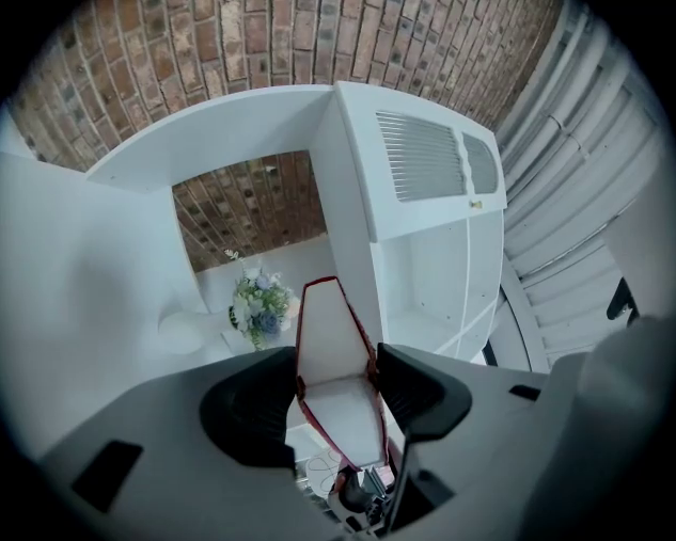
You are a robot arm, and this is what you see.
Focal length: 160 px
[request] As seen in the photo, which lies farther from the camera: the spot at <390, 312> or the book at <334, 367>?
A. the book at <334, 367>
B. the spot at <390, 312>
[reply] B.
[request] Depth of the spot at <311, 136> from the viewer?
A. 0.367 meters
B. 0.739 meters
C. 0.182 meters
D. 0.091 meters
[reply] A.
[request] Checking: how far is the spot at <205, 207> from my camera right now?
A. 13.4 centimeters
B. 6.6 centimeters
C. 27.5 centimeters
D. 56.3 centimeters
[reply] D.
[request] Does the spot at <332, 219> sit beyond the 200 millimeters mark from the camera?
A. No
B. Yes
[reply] B.
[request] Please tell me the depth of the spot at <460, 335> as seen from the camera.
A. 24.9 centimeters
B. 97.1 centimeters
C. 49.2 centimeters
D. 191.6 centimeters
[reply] C.
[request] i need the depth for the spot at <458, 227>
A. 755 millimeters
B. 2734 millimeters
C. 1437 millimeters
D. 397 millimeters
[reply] D.
